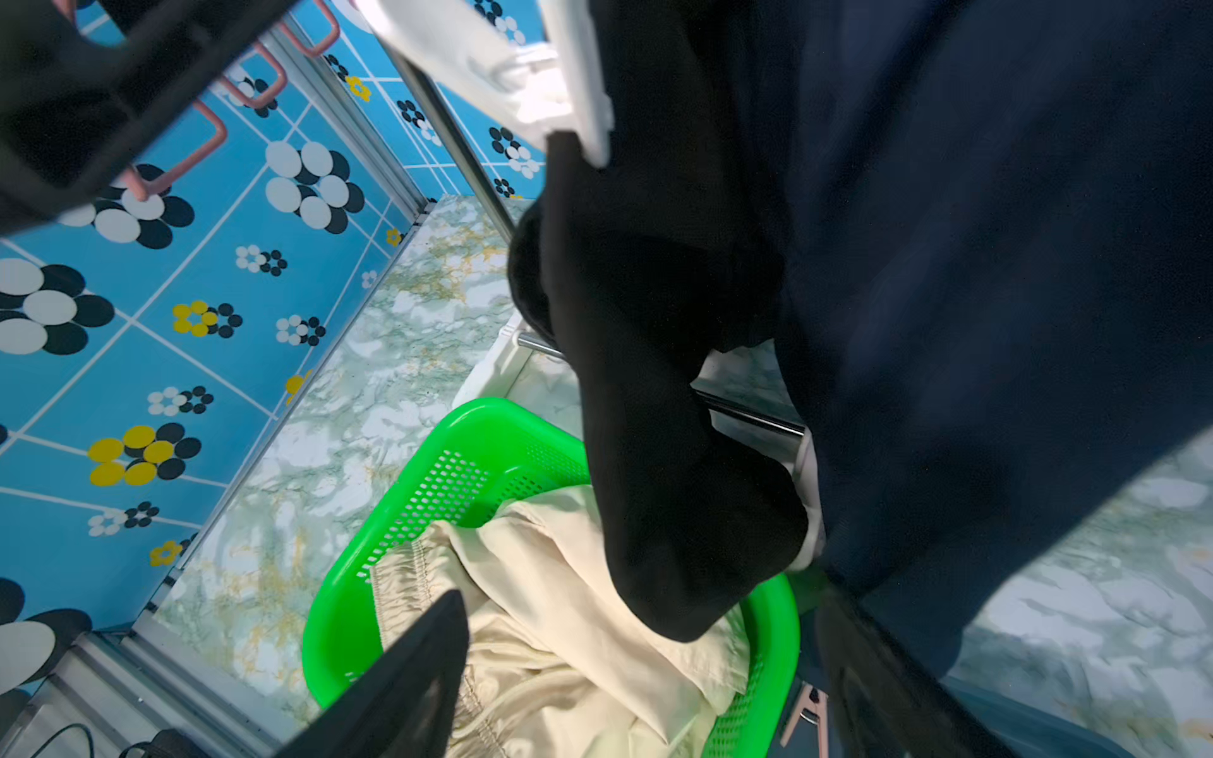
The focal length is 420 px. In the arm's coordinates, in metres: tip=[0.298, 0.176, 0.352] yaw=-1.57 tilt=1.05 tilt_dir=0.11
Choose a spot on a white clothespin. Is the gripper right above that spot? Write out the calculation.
White clothespin: pixel (537, 88)
Where the gripper would land: (699, 649)
Gap right in the image: about -0.006 m
Gap up in the image: about 0.079 m
Image right, in the arm's axes = (cos(yaw), sin(yaw)) = (cos(-1.57), sin(-1.57)) = (0.001, -1.000)
Image up, in the arm's axes = (-sin(yaw), cos(yaw)) = (1.000, 0.001)
Move = gap right * image right + gap up * image up = -0.006 * (0.001, -1.000) + 0.079 * (1.000, 0.001) = (0.079, 0.006) m
Target = tip + move = (0.298, 0.176) + (0.079, 0.006) = (0.377, 0.182) m
Distance to move = sqrt(0.079^2 + 0.006^2) = 0.079 m
Lined up (within 0.02 m)? 0.079 >= 0.02, so no
